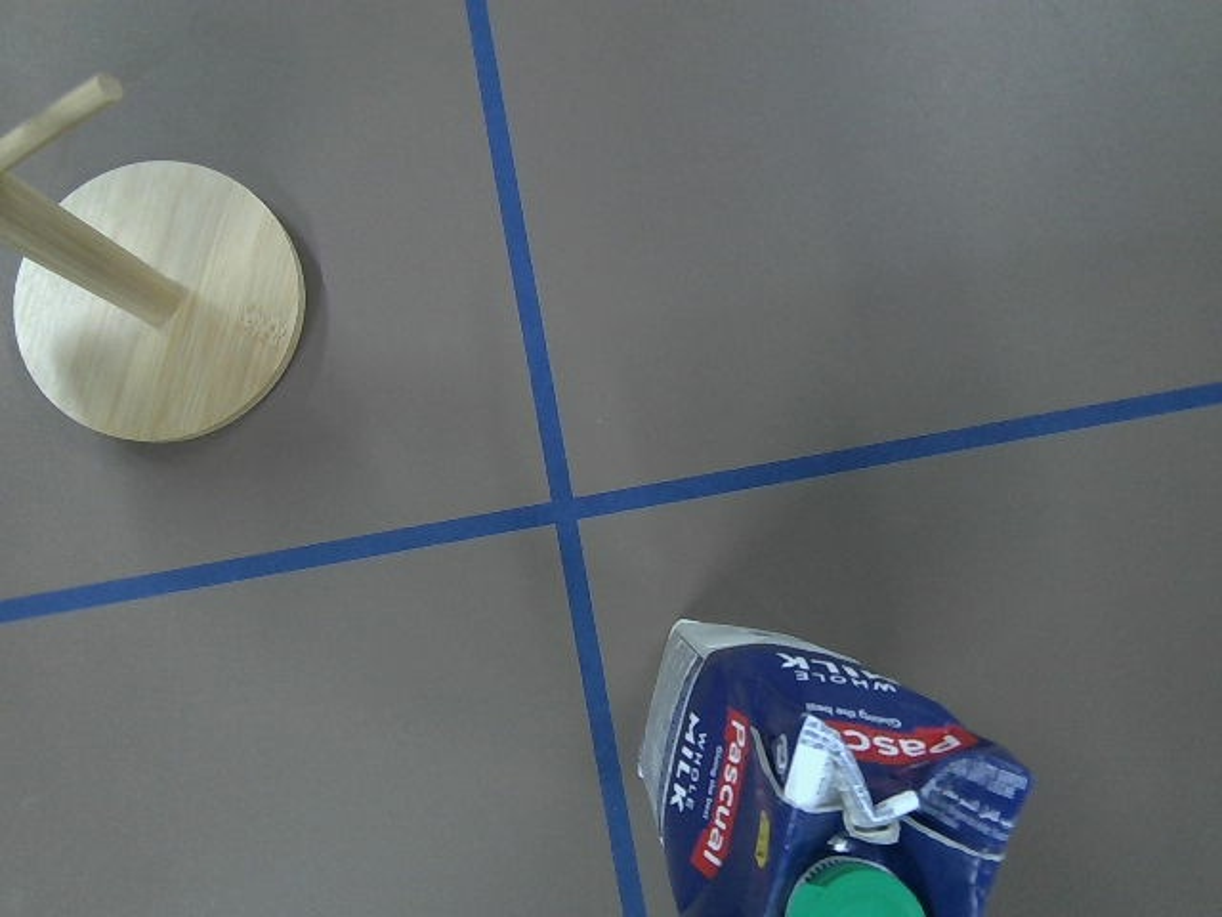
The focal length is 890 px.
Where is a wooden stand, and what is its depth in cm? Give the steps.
Position in the image: (172, 243)
Edge pixels: (17, 343), (250, 193)
Apparent size = sqrt((250 - 17)**2 + (343 - 193)**2) = 277 px
Physical size ~ 12.3 cm
Depth = focal length * physical size / apparent size = 890 * 12.3 / 277 = 39.5 cm
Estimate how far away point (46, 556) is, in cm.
39.5
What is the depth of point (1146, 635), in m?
0.40
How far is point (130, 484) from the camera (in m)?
0.40
